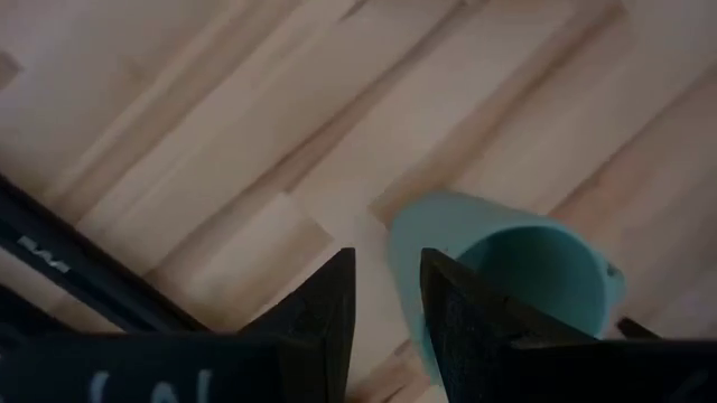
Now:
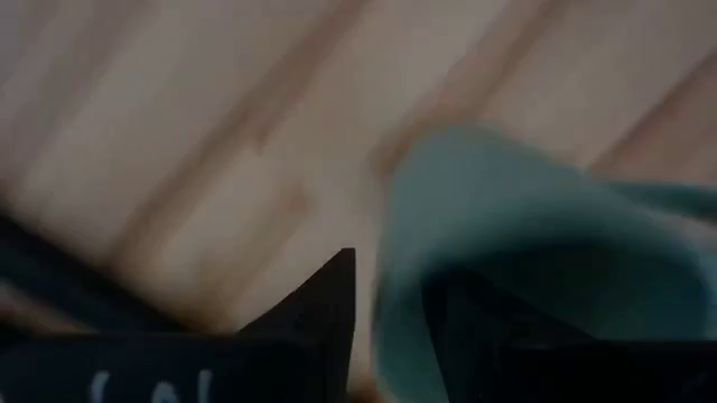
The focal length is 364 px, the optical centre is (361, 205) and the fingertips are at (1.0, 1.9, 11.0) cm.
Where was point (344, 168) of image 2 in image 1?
[355, 215]
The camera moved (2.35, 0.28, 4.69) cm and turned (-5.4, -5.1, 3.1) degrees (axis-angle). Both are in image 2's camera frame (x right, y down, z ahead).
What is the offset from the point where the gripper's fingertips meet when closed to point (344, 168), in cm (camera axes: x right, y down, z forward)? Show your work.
In image 1: (355, 215)
Lens distortion: small
With the camera's turn undone = (355, 215) rotated by (5.4, 5.1, -3.1) degrees = (387, 180)
Disparity in x = 387 − 344 = 43 px
Pixels from centre = 387 − 361 = 26 px
Depth = (focal length × move right − pixels from centre × move ahead) ÷ disparity = (364 × 2.35 − 26 × 4.69) ÷ 43 = (855.4 − 121.94) ÷ 43 = 733.46 ÷ 43 = 17.1 cm
Right of the camera = (x − centre x) × depth ÷ focal length = (344 − 361) × 17.1 ÷ 364 = -0.8 cm
Down from the camera = (y − centre y) × depth ÷ focal length = (168 − 205) × 17.1 ÷ 364 = -1.7 cm
Offset = (right, down, depth) − fingertips = (-0.8, -1.7, 17.1) − (1.0, 1.9, 11.0) = (-1.8, -3.6, 6.1) cm
Between the fingers? no
